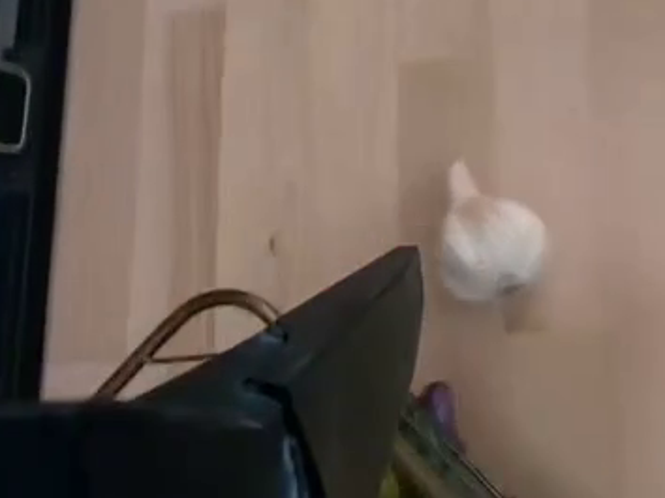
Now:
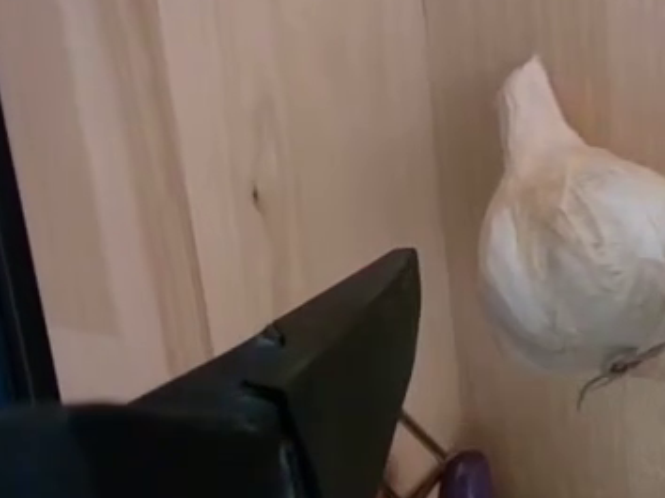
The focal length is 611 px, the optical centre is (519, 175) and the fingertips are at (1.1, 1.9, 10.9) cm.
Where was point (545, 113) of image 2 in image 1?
[468, 184]
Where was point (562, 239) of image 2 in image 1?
[486, 221]
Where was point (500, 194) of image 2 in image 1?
[452, 211]
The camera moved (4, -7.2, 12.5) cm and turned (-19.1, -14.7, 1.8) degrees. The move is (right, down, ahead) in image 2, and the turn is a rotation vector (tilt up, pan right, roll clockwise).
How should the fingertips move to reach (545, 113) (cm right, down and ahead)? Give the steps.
In image 1: (468, 184)
Lens distortion: small
With the camera's turn undone = (468, 184) rotated by (19.1, 14.7, -1.8) degrees = (626, -30)
Parallax in y = -30 − 113 = -143 px
Pixels from centre = -30 − 175 = -205 px
Depth = (focal length × move down − pixels from centre × move ahead) ÷ parallax = (611 × (-7.2) − (-205) × 12.5) ÷ (-143) = (-4399.2 − (-2562.5)) ÷ (-143) = -1836.7 ÷ (-143) = 12.8 cm
Right of the camera = (x − centre x) × depth ÷ focal length = (545 − 519) × 12.8 ÷ 611 = 0.5 cm
Down from the camera = (y − centre y) × depth ÷ focal length = (113 − 175) × 12.8 ÷ 611 = -1.3 cm
Offset = (right, down, depth) − fingertips = (0.5, -1.3, 12.8) − (1.1, 1.9, 10.9) = (-0.6, -3.2, 1.9) cm
Between the fingers? no
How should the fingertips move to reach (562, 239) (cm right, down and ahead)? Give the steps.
In image 1: (486, 221)
Lens distortion: small
With the camera's turn undone = (486, 221) rotated by (19.1, 14.7, -1.8) degrees = (646, 10)
Parallax in y = 10 − 239 = -229 px
Pixels from centre = 10 − 175 = -165 px
Depth = (focal length × move down − pixels from centre × move ahead) ÷ parallax = (611 × (-7.2) − (-165) × 12.5) ÷ (-229) = (-4399.2 − (-2062.5)) ÷ (-229) = -2336.7 ÷ (-229) = 10.2 cm
Right of the camera = (x − centre x) × depth ÷ focal length = (562 − 519) × 10.2 ÷ 611 = 0.7 cm
Down from the camera = (y − centre y) × depth ÷ focal length = (239 − 175) × 10.2 ÷ 611 = 1.1 cm
Offset = (right, down, depth) − fingertips = (0.7, 1.1, 10.2) − (1.1, 1.9, 10.9) = (-0.4, -0.8, -0.7) cm
Between the fingers? yes
